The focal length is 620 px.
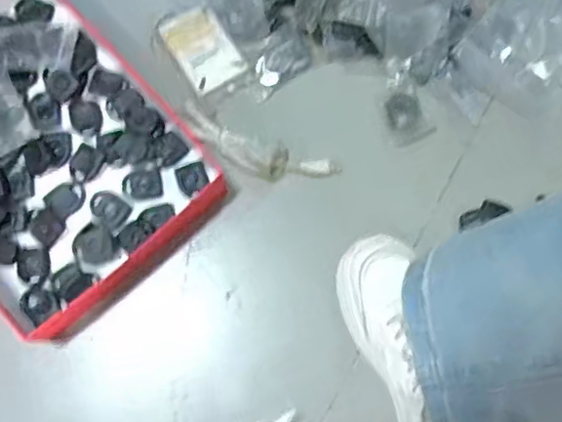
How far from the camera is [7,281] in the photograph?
0.598 metres

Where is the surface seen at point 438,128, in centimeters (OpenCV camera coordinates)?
(16.6, -8.7, 64.8)

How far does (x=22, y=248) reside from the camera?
1.994ft

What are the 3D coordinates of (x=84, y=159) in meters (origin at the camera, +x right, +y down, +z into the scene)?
(-0.198, -0.052, 0.625)

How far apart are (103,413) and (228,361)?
0.421 ft

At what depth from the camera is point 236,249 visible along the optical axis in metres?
0.619

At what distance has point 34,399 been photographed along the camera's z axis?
23.47 inches

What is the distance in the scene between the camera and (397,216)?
63.3 centimetres

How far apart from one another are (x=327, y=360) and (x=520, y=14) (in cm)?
40.9

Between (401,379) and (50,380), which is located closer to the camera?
(401,379)

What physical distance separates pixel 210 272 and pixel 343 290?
13.4 cm

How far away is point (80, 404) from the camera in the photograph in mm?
597

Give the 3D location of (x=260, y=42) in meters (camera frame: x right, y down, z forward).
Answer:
(-0.022, -0.178, 0.654)

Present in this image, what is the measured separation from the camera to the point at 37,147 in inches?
24.60

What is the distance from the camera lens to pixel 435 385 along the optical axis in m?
0.454

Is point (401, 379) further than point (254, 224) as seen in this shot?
No

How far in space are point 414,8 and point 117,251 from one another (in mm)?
384

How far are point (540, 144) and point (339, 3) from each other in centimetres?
25.9

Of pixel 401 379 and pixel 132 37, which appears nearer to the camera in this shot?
pixel 401 379

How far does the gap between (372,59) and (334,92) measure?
0.053 metres

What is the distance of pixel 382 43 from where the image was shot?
64.0cm
